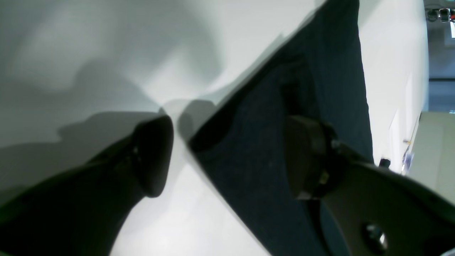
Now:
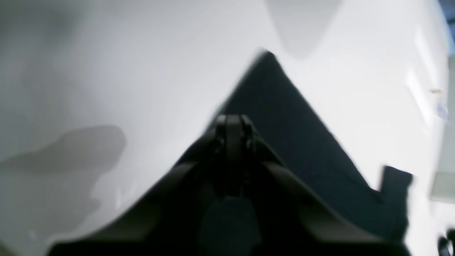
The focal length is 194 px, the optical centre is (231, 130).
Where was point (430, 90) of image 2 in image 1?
[403, 140]
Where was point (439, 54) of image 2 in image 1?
[414, 107]
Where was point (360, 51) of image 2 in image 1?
[373, 77]
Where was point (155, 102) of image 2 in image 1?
[64, 15]
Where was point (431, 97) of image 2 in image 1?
[403, 146]
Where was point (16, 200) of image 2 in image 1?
out of view
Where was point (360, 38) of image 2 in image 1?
[376, 62]
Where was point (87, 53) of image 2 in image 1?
out of view
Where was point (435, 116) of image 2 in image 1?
[401, 165]
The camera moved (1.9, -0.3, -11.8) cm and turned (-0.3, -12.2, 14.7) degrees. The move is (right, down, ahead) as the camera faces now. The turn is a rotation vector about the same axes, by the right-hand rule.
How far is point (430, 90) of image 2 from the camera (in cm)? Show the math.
Match in image 1: (403, 140)
Lens distortion: small
Without the rotation = (403, 140) rotated by (0.3, 12.2, -14.7) degrees = (491, 80)
Shift in x = 491 - 430 = 61 px
Pixels from centre = 491 - 231 = 260 px
Depth = (focal length * move right - pixels from centre * move ahead) / shift = (194 * 1.9 - 260 * (-11.8)) / 61 = (368.6 - (-3068)) / 61 = 3436.6 / 61 = 56.3 cm
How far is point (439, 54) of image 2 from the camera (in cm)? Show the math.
Match in image 1: (414, 107)
Lens distortion: too large to triangulate
Depth by eye: about 63.0 cm
